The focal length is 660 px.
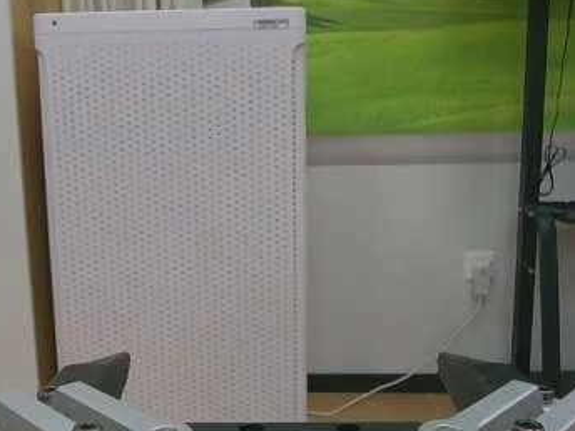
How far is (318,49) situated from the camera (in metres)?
1.854

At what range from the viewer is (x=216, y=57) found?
1340 mm

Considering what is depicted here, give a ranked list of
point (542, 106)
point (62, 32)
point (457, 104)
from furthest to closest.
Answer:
1. point (457, 104)
2. point (542, 106)
3. point (62, 32)

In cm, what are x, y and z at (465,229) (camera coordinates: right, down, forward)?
(51.4, 4.2, 194.0)

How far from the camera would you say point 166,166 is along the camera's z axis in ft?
4.519

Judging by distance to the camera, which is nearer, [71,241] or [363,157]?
[71,241]

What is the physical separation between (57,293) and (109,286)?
119mm

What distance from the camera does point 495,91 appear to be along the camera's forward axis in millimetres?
1872

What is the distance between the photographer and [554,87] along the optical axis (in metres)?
1.869

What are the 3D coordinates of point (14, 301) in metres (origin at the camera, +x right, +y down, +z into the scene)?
(-0.619, 0.195, 1.456)

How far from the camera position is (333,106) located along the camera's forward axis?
1881 millimetres

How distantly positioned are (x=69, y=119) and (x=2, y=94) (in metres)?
0.166

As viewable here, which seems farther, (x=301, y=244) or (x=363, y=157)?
(x=363, y=157)

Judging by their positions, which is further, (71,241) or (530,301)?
(530,301)

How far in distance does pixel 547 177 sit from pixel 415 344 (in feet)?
2.028

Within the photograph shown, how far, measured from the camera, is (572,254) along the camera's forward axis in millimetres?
1950

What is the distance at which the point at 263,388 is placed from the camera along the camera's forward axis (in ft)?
4.798

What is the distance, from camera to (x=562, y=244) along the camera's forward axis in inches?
76.35

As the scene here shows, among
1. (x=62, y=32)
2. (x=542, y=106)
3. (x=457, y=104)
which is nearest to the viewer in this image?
(x=62, y=32)

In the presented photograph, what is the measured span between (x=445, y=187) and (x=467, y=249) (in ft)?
0.640

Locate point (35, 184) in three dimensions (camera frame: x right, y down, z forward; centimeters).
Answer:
(-57.0, -7.0, 146.1)

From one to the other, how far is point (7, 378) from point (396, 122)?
4.004 ft

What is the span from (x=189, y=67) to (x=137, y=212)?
32.6cm
